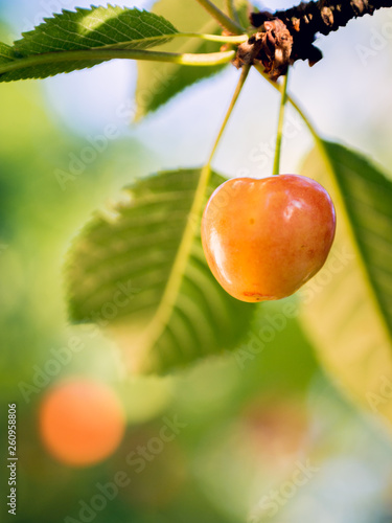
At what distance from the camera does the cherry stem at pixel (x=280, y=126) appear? The camera is 13.0 cm from the cherry stem at pixel (x=280, y=126).
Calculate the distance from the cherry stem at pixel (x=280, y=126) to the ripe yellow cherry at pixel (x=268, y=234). About 2.0 cm apart.
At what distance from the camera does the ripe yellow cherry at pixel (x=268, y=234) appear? Around 12.2 cm.
